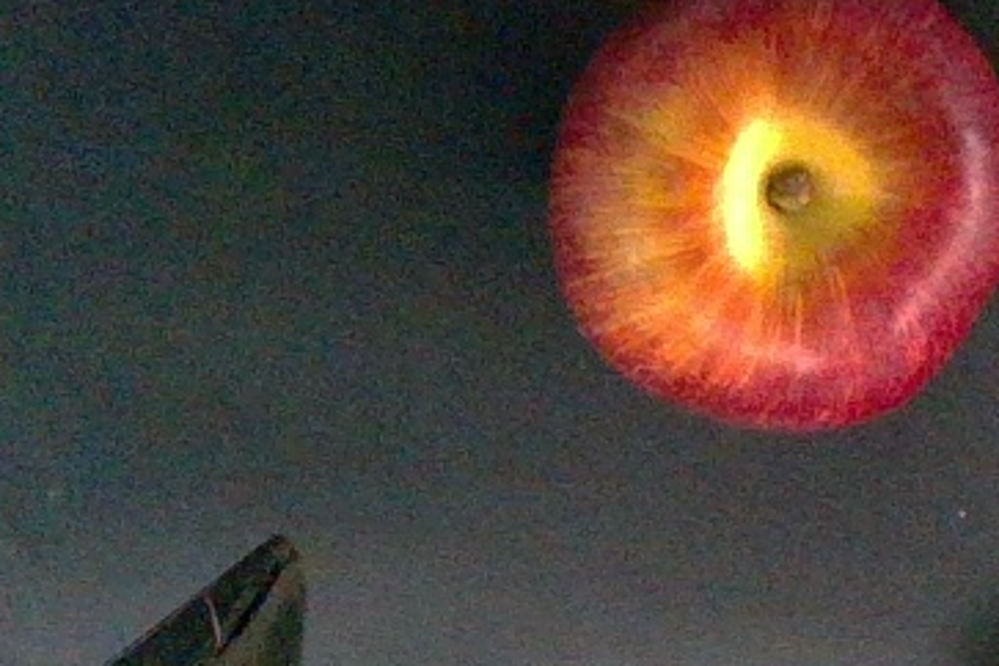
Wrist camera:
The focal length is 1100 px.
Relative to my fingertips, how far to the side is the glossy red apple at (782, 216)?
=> It's 0.4 in right.
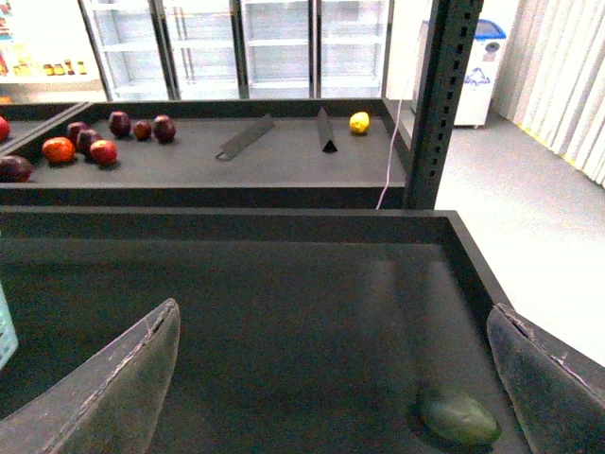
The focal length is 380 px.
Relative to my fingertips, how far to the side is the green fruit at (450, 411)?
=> It's 6.5 in right.
